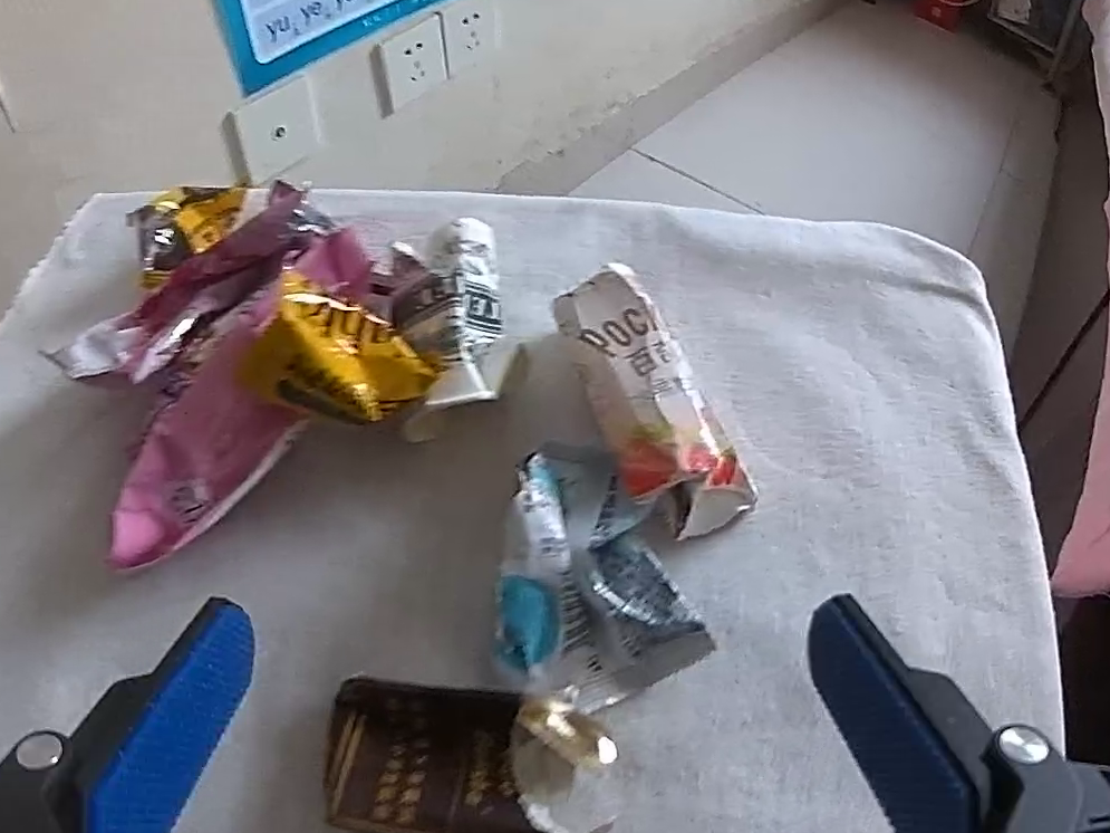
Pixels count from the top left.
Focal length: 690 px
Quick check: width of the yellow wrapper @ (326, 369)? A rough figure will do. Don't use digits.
fifty-six millimetres
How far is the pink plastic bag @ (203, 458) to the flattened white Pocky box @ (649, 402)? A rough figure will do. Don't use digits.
one hundred fifty-three millimetres
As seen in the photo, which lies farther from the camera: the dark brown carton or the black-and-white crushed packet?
the black-and-white crushed packet
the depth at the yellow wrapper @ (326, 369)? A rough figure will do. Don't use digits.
two hundred twelve millimetres
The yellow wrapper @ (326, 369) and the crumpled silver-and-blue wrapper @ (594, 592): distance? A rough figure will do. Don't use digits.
one hundred eight millimetres
